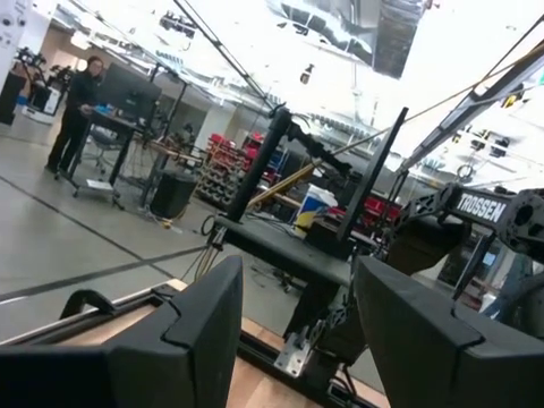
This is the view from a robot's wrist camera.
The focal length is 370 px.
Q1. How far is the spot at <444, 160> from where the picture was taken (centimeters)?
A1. 458.2 cm

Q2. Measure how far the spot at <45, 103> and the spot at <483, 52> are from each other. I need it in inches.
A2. 206.1 in

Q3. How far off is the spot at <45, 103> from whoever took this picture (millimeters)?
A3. 4959 mm

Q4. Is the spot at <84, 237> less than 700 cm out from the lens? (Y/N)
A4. Y

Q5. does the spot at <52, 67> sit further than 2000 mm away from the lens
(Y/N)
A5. Y

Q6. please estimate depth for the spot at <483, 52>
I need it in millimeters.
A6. 3163 mm

